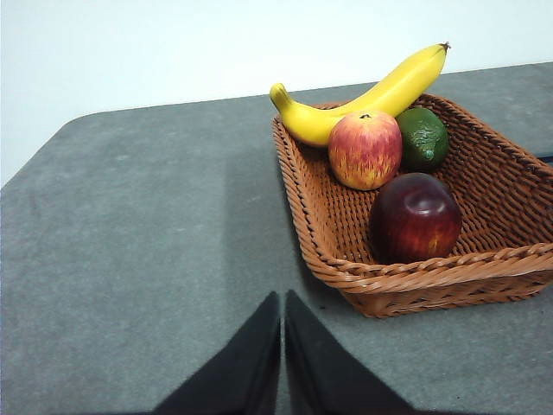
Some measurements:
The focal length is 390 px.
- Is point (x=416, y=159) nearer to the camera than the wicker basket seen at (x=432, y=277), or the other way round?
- the wicker basket seen at (x=432, y=277)
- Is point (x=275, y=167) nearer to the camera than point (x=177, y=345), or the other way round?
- point (x=177, y=345)
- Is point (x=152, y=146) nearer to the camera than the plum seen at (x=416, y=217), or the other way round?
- the plum seen at (x=416, y=217)
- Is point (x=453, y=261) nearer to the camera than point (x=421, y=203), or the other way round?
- point (x=453, y=261)
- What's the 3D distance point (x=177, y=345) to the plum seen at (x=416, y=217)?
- 7.0 inches
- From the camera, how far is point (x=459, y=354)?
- 9.3 inches
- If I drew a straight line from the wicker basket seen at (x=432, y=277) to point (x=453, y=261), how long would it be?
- 0.6 inches
